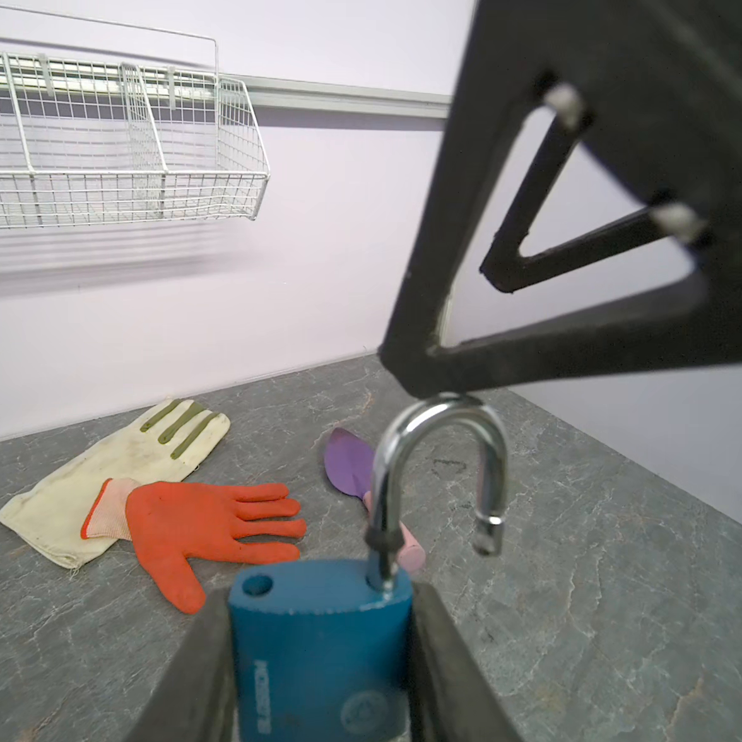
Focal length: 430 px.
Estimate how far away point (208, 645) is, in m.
0.076
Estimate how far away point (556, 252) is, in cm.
16.2
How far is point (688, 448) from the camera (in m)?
0.533
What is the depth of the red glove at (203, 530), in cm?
39.6
